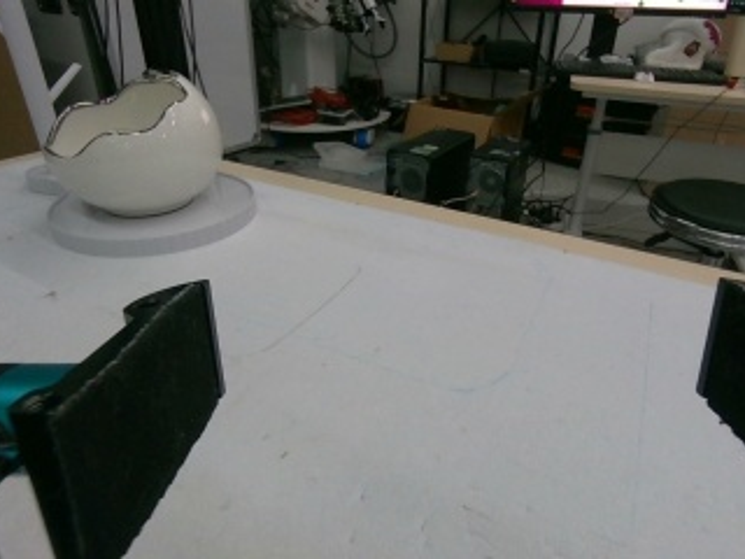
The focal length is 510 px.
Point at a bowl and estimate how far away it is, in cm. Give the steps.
Location: (131, 152)
Endpoints: (61, 184), (215, 118)
Span in pixels = sqrt((215 - 61)^2 + (184 - 118)^2) = 168 px
Physical span ≈ 12.6 cm
Depth = focal length * physical span / span in pixels = 510 * 12.6 / 168 = 38.2 cm
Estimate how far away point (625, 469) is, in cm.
22.9
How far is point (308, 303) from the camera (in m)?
0.337
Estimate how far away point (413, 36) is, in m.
3.067
